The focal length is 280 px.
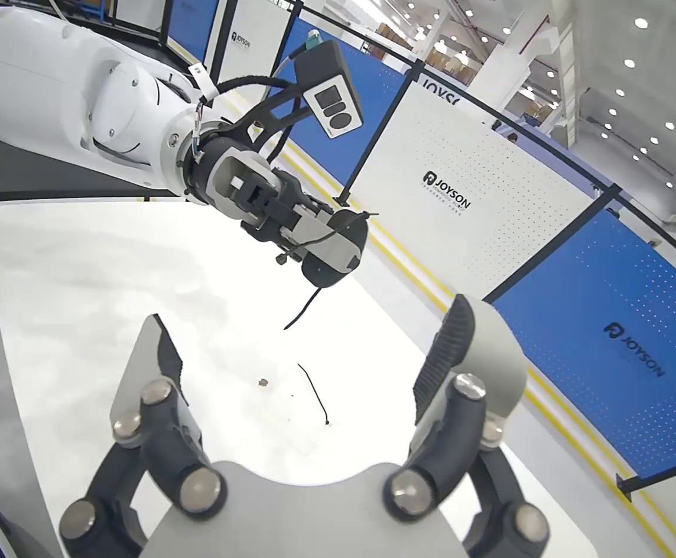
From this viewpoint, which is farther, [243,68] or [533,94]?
[533,94]

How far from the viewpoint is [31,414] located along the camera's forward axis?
23.1 centimetres

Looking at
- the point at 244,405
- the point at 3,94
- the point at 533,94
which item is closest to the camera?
the point at 3,94

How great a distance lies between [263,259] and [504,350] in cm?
50.6

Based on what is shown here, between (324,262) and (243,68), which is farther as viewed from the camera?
(243,68)

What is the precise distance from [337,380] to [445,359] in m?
0.380

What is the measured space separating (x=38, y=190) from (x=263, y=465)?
0.745 meters

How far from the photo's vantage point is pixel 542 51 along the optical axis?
155.42 inches

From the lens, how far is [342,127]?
0.239 metres

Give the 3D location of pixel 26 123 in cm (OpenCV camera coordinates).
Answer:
(-24.9, -12.5, 19.2)

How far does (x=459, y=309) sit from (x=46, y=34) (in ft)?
1.107

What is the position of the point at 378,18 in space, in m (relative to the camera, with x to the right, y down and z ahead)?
(0.723, -4.651, 4.924)

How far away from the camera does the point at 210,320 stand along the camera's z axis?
0.400 meters

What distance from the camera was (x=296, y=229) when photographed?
187mm

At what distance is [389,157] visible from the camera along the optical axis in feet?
5.935

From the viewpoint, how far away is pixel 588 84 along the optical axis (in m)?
4.883

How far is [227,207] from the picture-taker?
0.205m

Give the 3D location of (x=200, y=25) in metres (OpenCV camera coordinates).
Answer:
(-1.080, -1.995, 2.054)

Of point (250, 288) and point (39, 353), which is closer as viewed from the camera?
point (39, 353)

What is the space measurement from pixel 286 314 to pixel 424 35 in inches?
266.31

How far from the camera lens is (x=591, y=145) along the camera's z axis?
5442 mm

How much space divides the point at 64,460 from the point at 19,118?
0.293m

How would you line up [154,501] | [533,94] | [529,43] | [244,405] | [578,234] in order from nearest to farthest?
[154,501]
[244,405]
[578,234]
[529,43]
[533,94]
